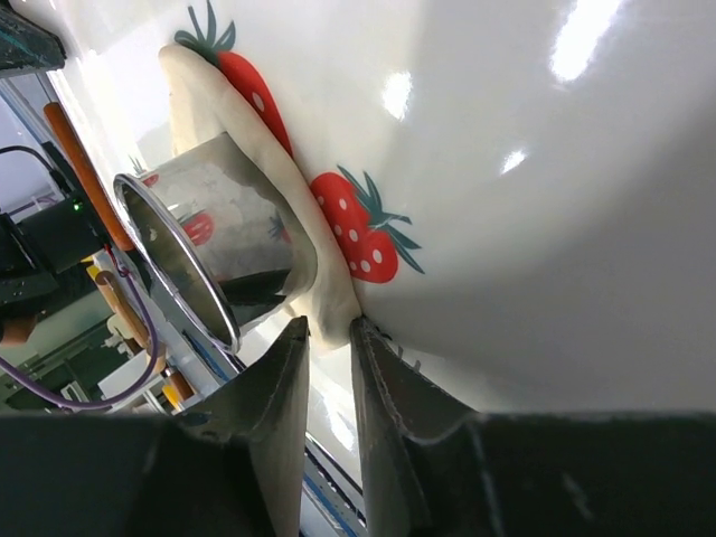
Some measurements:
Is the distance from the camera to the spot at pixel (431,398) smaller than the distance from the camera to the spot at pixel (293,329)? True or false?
True
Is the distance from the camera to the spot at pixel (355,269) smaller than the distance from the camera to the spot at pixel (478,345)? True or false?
False
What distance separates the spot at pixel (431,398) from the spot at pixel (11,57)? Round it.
24 cm
